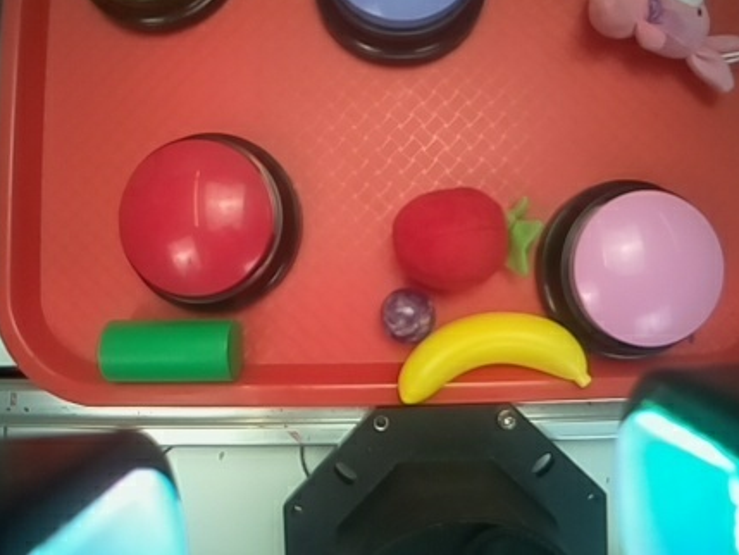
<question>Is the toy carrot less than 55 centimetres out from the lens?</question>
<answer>not in the image</answer>
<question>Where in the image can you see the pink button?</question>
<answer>(648, 271)</answer>
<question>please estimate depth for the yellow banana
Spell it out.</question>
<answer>twenty-five centimetres</answer>
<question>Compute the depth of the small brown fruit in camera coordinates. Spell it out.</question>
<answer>no small brown fruit in this image</answer>
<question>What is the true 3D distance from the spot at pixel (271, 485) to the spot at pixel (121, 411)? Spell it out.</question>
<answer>eight centimetres</answer>
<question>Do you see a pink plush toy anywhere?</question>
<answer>yes</answer>
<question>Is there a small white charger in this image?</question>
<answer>no</answer>
